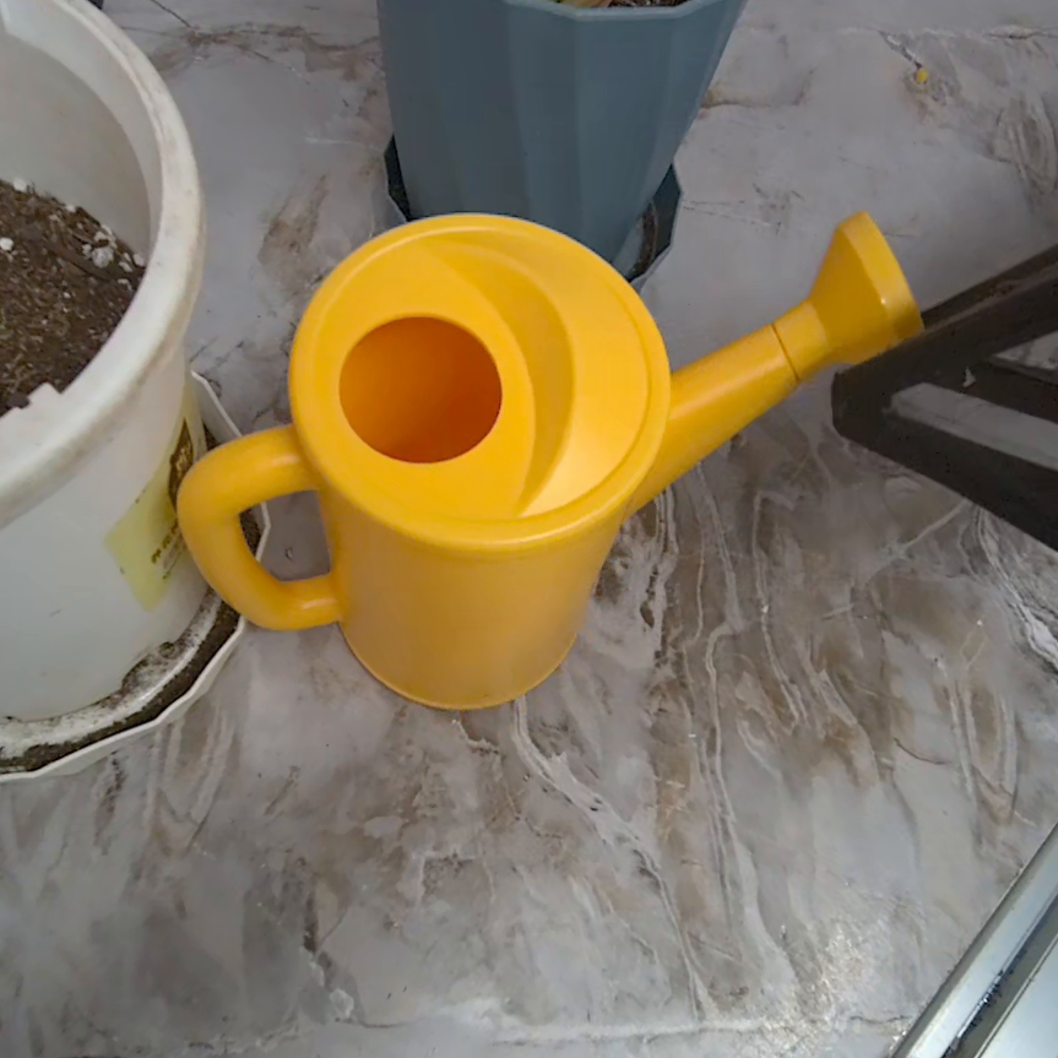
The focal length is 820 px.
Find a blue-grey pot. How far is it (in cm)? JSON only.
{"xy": [542, 97], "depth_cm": 26.4}
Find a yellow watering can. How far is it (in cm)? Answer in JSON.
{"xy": [493, 410], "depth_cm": 20.8}
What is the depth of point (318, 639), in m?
0.300
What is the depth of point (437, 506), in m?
0.191
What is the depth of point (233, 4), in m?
0.404
